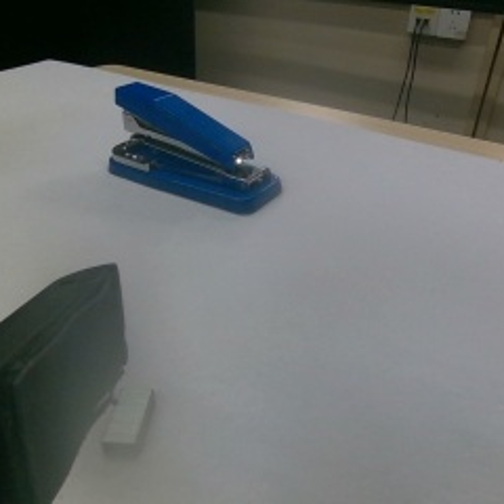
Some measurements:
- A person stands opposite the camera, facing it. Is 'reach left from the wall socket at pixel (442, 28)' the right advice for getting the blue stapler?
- no
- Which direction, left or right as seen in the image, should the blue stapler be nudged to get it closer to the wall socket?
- right
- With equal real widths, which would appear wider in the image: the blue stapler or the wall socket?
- the blue stapler
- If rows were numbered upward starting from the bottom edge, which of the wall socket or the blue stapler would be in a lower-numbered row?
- the blue stapler
